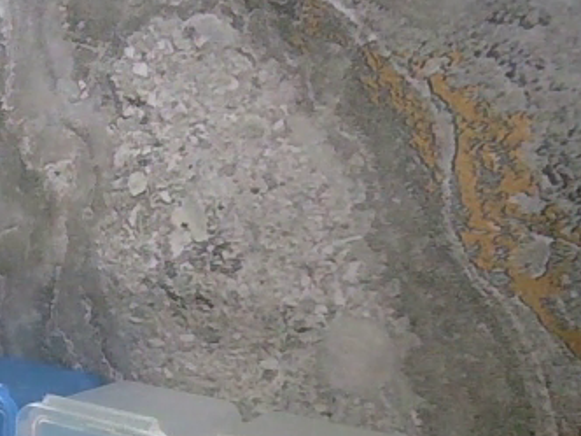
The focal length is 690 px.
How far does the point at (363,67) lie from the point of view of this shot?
0.102 metres
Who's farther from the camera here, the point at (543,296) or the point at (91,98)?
The point at (91,98)
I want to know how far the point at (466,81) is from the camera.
0.096 metres
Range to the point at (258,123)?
0.109 metres
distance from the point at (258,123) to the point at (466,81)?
0.032 metres
